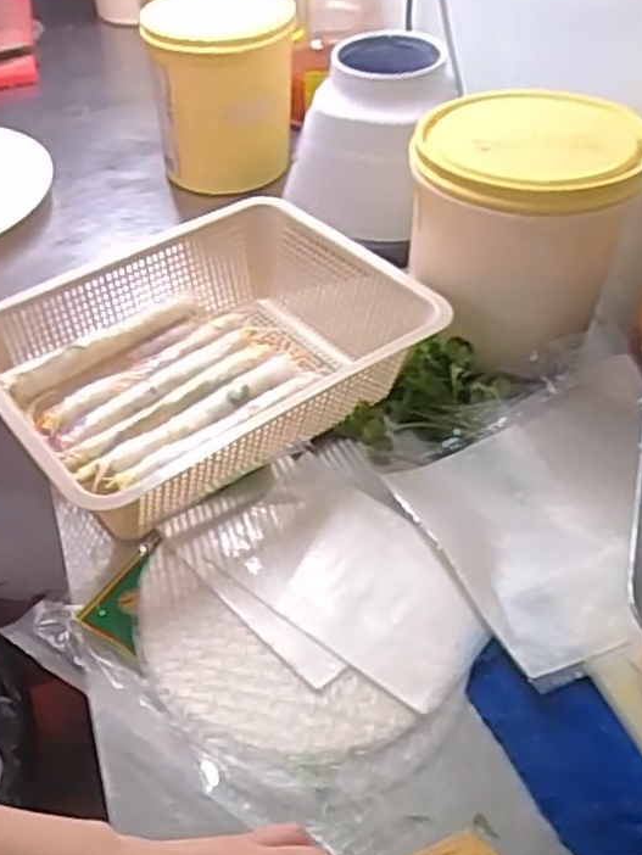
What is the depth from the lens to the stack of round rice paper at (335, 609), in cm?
56.3
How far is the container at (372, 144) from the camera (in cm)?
86.3
